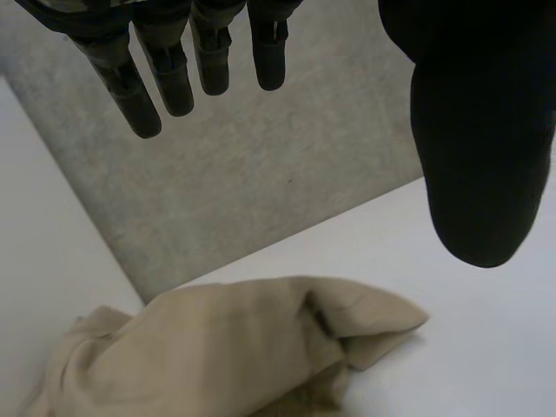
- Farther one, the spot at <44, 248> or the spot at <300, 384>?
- The spot at <44, 248>
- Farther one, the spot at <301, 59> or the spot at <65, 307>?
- The spot at <301, 59>
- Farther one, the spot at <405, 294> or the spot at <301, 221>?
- The spot at <301, 221>
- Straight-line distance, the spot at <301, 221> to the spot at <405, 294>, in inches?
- Around 13.0 in
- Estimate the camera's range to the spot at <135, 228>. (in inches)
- Around 25.0 in
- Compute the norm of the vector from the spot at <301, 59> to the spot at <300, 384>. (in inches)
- Around 20.6 in
